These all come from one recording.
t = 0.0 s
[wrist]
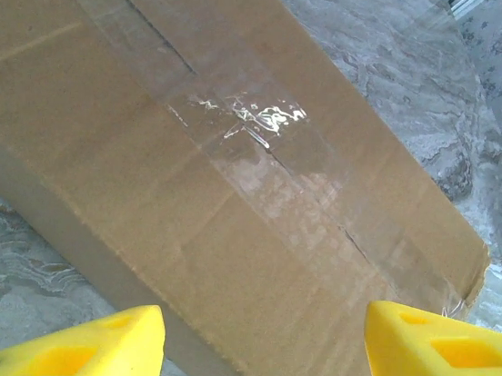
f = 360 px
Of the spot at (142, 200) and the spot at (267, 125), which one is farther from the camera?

the spot at (267, 125)

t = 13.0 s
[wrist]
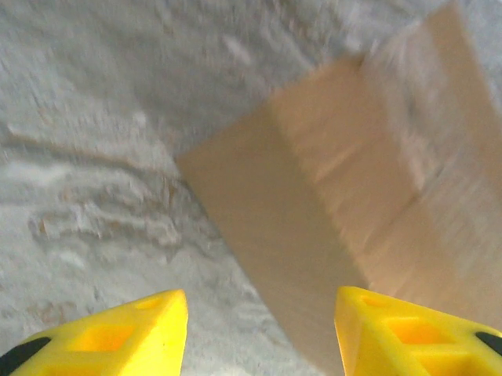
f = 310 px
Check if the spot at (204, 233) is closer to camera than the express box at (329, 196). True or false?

false

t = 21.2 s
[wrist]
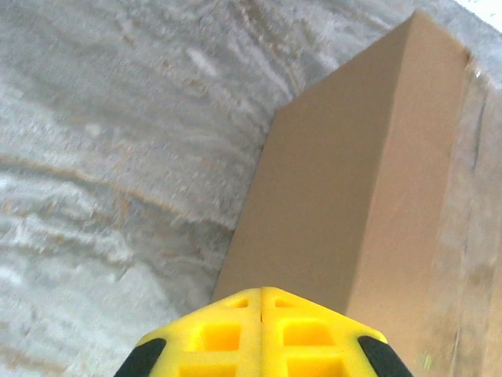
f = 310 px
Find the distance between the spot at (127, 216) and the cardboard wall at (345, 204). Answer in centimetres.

17.3 cm

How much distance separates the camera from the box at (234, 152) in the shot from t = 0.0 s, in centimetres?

13.3 cm

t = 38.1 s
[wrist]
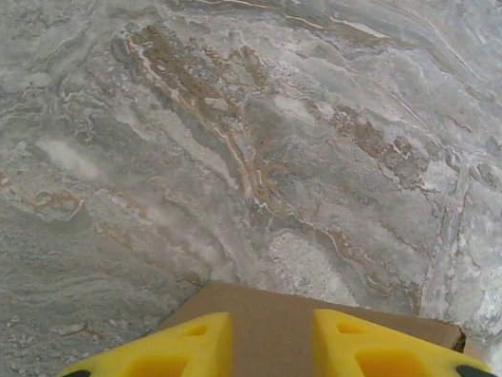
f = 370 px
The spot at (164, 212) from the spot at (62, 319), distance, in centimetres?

7.8 cm

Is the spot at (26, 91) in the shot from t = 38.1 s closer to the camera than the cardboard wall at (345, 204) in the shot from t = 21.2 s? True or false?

false

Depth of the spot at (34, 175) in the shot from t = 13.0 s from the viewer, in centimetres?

21.1 cm

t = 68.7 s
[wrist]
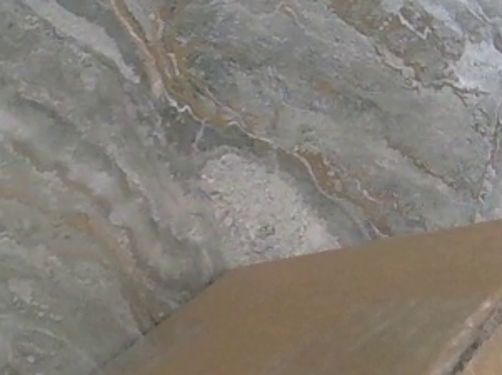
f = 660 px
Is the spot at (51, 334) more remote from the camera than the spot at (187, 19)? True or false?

false

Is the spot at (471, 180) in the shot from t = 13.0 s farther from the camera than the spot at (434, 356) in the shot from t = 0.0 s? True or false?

true

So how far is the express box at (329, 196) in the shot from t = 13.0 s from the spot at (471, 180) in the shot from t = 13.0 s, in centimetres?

9.1 cm

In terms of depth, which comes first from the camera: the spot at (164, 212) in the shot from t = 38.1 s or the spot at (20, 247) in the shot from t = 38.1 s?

the spot at (20, 247) in the shot from t = 38.1 s

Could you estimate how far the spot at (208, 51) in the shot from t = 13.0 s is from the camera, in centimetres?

27.5 cm

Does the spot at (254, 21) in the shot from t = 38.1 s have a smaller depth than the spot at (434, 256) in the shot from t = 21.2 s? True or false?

false

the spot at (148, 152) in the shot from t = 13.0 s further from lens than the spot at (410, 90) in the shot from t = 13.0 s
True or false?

true

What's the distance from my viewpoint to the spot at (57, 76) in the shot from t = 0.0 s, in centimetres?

11.4 cm

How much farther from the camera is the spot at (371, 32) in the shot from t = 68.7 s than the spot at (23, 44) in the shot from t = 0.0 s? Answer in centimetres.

24.1 cm

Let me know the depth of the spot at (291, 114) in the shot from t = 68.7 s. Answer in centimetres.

31.7 cm

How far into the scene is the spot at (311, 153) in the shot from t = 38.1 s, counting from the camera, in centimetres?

28.5 cm

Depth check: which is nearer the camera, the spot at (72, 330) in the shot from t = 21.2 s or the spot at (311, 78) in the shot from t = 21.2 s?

the spot at (72, 330) in the shot from t = 21.2 s

